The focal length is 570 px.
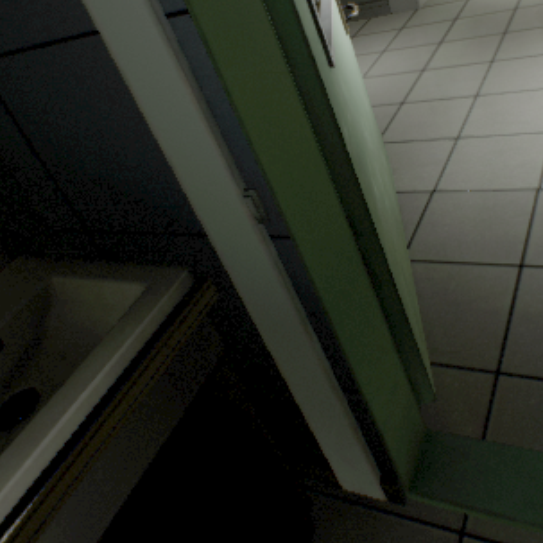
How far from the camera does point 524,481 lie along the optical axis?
1603 millimetres

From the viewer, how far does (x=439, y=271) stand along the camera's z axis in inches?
91.8

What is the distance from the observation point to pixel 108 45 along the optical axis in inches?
40.2

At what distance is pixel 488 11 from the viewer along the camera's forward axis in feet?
14.1

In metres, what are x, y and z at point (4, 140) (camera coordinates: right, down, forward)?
(-0.65, -0.33, 1.45)

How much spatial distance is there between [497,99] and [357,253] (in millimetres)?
2315

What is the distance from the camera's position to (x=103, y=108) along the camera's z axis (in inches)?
46.7

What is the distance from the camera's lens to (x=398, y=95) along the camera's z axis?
3.71 meters

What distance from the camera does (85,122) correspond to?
1.25m

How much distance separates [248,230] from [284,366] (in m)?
0.45

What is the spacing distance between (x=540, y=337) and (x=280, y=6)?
4.65ft

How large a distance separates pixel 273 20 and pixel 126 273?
615mm

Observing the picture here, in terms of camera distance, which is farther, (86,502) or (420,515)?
(420,515)

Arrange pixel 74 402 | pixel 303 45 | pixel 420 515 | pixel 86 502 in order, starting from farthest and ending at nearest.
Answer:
pixel 420 515 > pixel 303 45 > pixel 86 502 > pixel 74 402

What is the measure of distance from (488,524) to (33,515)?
3.79 feet

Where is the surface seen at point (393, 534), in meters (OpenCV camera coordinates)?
(0.34, 0.68, 1.69)

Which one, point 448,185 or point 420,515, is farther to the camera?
point 448,185

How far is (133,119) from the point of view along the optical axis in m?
1.16

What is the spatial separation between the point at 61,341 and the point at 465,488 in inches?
43.9

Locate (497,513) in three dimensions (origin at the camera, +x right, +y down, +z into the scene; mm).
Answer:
(592, 603, 1580)

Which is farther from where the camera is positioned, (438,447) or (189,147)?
(438,447)

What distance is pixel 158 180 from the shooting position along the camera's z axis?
1.27m

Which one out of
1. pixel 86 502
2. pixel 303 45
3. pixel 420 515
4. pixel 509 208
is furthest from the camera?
pixel 509 208
